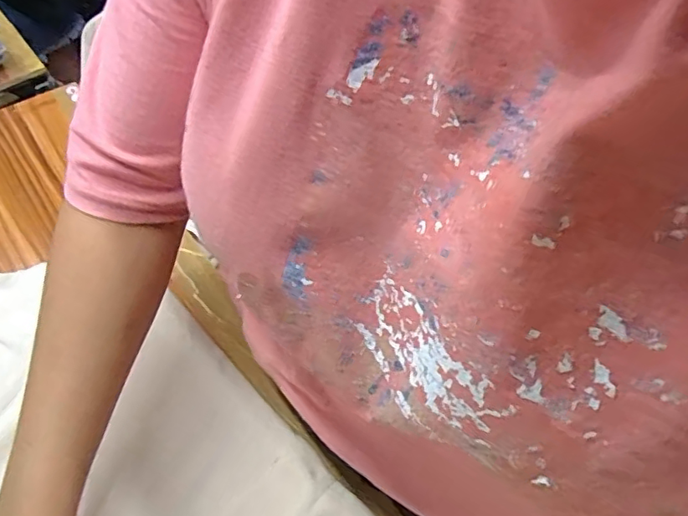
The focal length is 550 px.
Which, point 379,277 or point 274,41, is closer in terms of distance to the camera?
point 274,41

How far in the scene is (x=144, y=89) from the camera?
0.258 metres

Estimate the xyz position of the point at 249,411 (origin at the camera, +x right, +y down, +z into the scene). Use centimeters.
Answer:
(-7.5, 12.1, 42.3)

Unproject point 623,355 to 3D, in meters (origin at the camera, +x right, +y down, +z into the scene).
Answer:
(0.074, 0.026, 0.160)

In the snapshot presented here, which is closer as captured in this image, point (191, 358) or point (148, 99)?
point (148, 99)

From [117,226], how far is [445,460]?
0.700ft

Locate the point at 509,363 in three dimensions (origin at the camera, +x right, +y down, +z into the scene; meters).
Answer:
(0.048, 0.032, 0.172)

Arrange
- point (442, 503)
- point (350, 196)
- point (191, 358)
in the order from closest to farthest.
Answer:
point (350, 196), point (442, 503), point (191, 358)

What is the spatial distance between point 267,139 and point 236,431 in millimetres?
286

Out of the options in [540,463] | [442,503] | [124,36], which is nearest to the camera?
[540,463]

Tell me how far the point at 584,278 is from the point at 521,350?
28 mm

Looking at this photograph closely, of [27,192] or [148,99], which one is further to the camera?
[27,192]

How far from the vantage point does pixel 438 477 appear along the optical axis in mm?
293

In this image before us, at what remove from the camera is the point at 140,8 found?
239mm

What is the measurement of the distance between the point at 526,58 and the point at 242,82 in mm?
96

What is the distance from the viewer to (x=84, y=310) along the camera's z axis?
0.294 m

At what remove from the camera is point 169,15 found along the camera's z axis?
0.236 m

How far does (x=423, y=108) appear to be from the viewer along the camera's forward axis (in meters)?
0.184

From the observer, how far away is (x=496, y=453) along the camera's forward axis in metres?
0.191

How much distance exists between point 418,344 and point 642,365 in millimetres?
71

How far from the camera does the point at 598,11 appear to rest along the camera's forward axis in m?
0.130

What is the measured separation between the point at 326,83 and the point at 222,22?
0.148 feet

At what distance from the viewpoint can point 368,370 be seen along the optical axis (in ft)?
0.783
